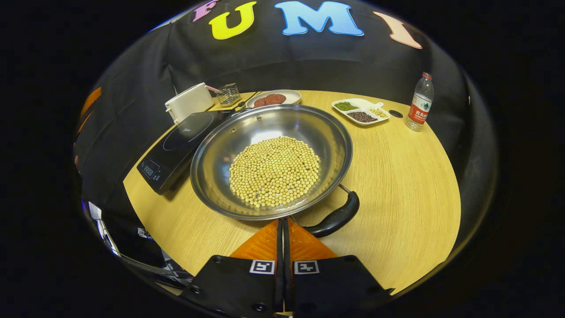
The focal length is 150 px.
How far is the white toaster located at (189,101) away from the black induction cooktop located at (176,143)?
1: 0.19 meters
2: 0.57 meters
3: 0.99 meters
4: 0.33 meters
-> 4
How far from the camera would you say the black induction cooktop located at (176,143) is?
1: 0.61 meters
2: 0.32 meters
-> 2
Farther one, the steel pot located at (212,154) or the white toaster located at (189,101)?
1: the steel pot
2: the white toaster
-> 2
distance camera pixel (218,234)
1: 0.83 meters
2: 0.31 meters
3: 0.19 meters
4: 0.51 meters
-> 3
What's the camera's distance to pixel (330,255)?
1: 0.08 meters
2: 0.03 meters
3: 0.05 meters
-> 1
Check whether the distance from the camera to pixel (378,245) is below 0.076 meters.
1: No
2: Yes
-> 1
